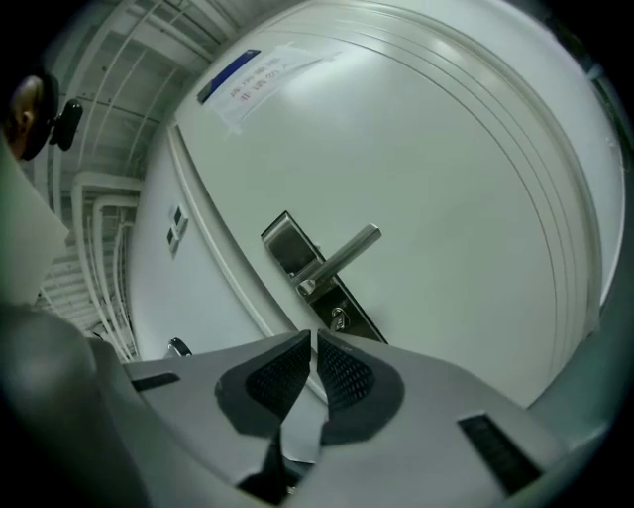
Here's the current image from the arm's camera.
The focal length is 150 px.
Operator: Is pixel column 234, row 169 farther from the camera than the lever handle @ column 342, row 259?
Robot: yep
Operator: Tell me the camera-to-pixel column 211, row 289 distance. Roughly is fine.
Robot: ~41 centimeters
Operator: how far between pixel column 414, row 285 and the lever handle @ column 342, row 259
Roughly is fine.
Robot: ~14 centimeters
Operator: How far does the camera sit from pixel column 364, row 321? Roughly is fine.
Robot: ~23 centimeters
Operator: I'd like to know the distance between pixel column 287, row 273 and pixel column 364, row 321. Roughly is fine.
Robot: ~16 centimeters
